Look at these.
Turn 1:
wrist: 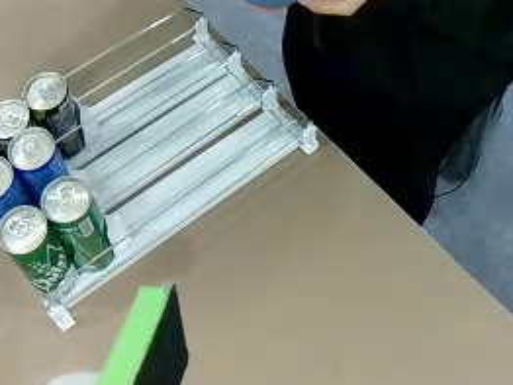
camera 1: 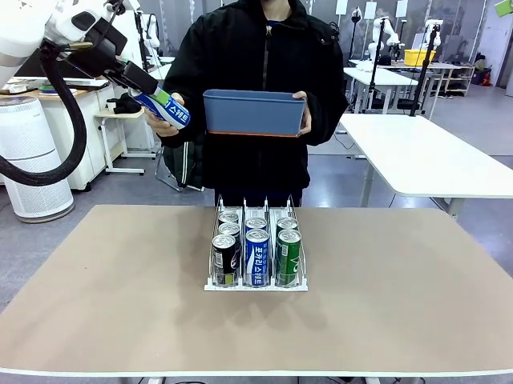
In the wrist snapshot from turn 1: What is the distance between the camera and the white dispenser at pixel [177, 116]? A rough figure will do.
~89 cm
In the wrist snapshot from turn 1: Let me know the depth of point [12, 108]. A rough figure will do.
~76 cm
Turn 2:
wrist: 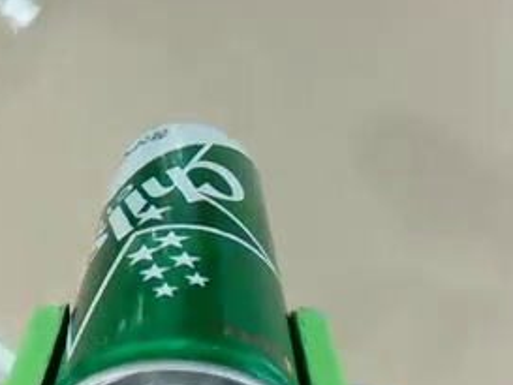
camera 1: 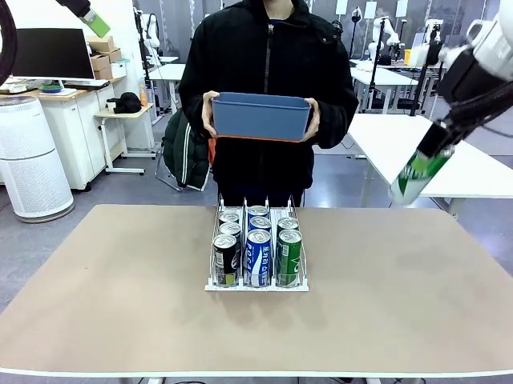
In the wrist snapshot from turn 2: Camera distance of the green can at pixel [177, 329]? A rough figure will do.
~11 cm
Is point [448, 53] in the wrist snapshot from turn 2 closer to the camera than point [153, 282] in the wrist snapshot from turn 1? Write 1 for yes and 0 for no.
1
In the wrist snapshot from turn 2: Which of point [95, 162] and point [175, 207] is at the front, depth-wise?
point [175, 207]
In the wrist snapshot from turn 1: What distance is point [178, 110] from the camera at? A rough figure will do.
~90 cm
